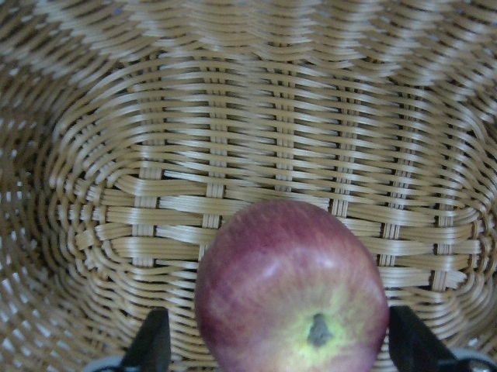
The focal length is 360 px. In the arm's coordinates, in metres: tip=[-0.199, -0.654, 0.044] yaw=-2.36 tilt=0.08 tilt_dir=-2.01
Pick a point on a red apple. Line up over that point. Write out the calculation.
Red apple: at (290, 298)
Spot straight below the gripper: (276, 315)
Offset right in the image ~ 0.000 m
Offset up in the image ~ 0.023 m
Image right, in the arm's axes = (cos(yaw), sin(yaw)) = (cos(-2.36), sin(-2.36)) = (-0.710, -0.704)
Image up, in the arm's axes = (-sin(yaw), cos(yaw)) = (0.704, -0.710)
Move = offset right * image right + offset up * image up = 0.000 * (-0.710, -0.704) + 0.023 * (0.704, -0.710) = (0.016, -0.016) m
New position = tip + move = (-0.199, -0.654) + (0.016, -0.016) = (-0.183, -0.670) m
Distance to move = sqrt(0.016**2 + (-0.016)**2) = 0.023 m
Lined up to begin with (within 0.02 m)? 0.023 >= 0.02, so no
